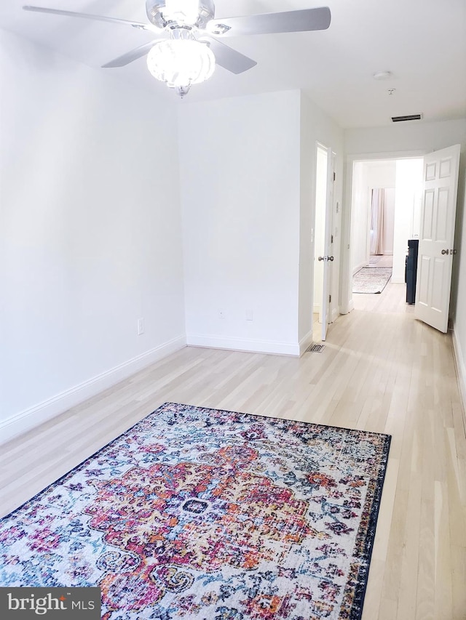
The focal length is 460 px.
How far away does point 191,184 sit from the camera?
4730 mm

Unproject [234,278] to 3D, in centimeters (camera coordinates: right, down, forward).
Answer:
(1, -33, 475)

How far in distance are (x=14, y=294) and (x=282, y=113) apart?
112 inches

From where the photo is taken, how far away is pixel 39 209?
3.05 meters

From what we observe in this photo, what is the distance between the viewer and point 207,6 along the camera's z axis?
1.92 metres

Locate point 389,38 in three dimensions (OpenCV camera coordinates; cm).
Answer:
(98, -171, 287)

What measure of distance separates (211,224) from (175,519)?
126 inches

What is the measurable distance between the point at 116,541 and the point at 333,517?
0.98m

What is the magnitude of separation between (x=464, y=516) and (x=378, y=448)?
658 millimetres

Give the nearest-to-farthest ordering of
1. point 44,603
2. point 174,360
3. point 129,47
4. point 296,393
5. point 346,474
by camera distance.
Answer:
point 44,603, point 346,474, point 129,47, point 296,393, point 174,360

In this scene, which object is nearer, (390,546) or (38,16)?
(390,546)

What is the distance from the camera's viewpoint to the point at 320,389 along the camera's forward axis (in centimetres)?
369

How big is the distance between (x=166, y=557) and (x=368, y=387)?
2.33 metres

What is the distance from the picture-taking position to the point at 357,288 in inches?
345

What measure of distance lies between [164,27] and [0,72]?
1296 millimetres

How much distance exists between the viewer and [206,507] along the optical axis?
7.23ft

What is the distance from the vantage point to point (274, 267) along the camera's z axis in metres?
4.54

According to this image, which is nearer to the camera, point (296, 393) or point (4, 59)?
point (4, 59)

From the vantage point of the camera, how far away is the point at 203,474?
249cm

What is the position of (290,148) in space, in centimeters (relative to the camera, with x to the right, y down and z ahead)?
(54, -151, 425)

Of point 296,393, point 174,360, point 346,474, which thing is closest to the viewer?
point 346,474

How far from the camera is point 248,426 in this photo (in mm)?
3064

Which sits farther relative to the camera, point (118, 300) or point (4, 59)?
point (118, 300)
